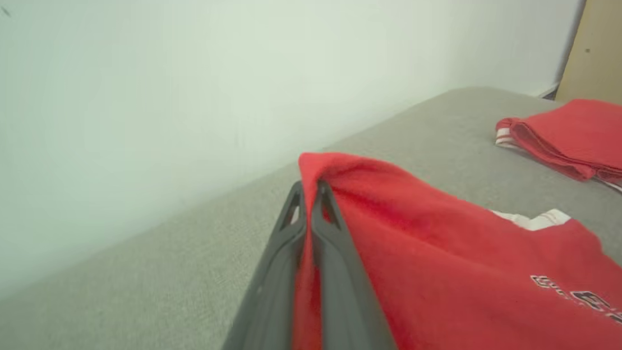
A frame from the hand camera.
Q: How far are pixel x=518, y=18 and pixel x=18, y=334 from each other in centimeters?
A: I get 112.7 centimeters.
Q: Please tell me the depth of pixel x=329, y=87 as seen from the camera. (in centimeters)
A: Close to 51.3 centimeters.
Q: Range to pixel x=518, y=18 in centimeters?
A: Its depth is about 73.0 centimeters.
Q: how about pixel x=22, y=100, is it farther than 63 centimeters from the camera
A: no
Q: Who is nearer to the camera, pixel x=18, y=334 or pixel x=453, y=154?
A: It's pixel x=18, y=334.
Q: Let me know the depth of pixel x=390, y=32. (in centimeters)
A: Roughly 53.2 centimeters from the viewpoint.
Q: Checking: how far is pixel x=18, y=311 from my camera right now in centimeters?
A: Its depth is about 22.1 centimeters.
